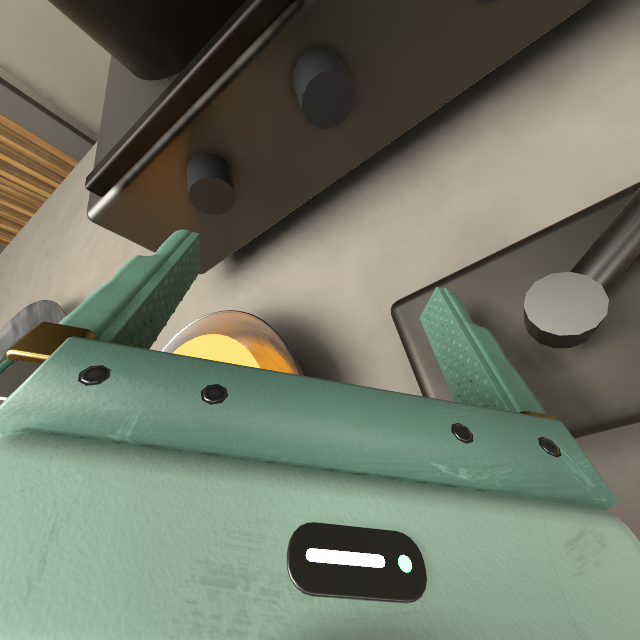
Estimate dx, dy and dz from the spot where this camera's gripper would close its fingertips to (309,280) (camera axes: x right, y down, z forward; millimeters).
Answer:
(-11, -22, 182)

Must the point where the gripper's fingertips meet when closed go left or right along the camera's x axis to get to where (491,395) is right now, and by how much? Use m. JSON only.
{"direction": "right", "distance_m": 0.056}

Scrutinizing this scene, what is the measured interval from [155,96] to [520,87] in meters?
0.314

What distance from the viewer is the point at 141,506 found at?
0.041 m

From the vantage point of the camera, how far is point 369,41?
215mm

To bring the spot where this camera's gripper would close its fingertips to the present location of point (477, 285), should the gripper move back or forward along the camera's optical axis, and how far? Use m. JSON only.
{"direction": "forward", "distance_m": 0.023}

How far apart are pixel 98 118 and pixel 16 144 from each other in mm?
253

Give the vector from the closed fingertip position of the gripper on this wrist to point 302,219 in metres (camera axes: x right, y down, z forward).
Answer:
(-0.020, -0.097, 0.215)

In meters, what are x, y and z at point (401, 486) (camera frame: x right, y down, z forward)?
(0.014, 0.028, 0.053)

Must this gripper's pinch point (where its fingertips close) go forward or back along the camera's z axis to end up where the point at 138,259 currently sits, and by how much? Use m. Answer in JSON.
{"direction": "back", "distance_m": 0.042}

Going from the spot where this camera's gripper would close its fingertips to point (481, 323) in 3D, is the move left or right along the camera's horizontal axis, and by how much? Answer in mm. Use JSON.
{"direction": "right", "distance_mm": 86}

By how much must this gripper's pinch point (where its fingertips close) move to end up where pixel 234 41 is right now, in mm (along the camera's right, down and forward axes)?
(-51, -148, 38)

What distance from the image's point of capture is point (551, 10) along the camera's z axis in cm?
22.4

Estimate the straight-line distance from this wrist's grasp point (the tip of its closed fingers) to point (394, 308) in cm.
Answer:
6.7

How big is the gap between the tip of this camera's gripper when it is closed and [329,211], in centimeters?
22.0

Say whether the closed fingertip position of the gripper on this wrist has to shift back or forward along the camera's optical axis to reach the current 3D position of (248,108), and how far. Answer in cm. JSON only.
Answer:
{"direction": "forward", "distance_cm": 8.2}

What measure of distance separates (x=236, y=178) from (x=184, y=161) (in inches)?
1.70

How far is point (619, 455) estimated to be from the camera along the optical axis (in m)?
0.176

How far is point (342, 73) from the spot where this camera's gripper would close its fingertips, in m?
0.141

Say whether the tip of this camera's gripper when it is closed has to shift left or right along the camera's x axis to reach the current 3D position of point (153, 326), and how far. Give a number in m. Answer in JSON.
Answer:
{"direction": "left", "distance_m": 0.054}
